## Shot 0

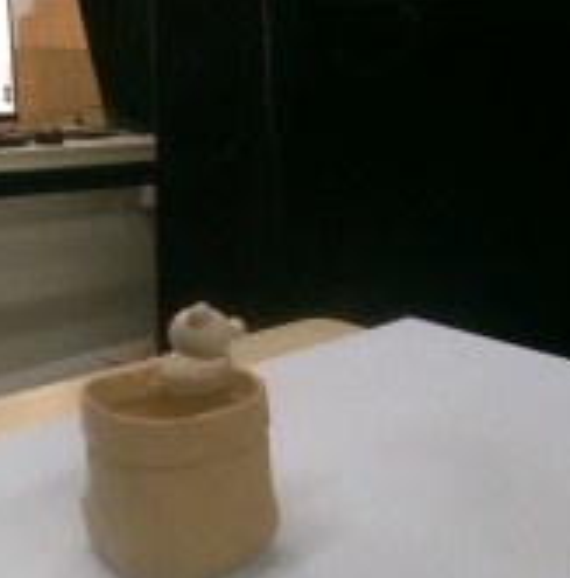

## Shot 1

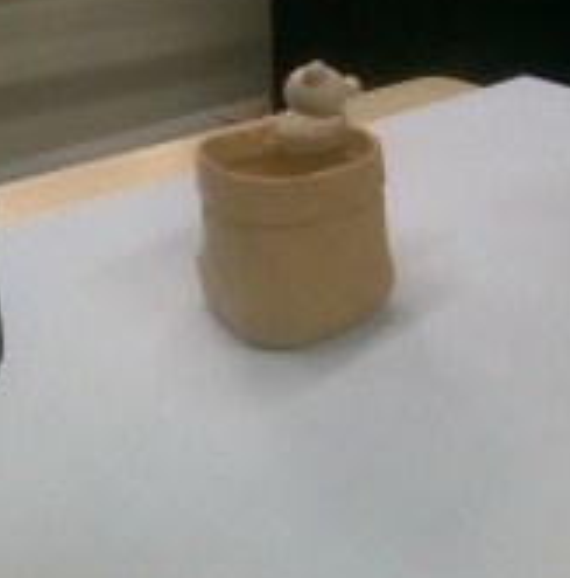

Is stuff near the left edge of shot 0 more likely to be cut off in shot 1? no
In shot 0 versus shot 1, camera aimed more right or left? right
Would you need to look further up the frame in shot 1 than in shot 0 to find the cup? yes
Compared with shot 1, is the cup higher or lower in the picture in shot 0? lower
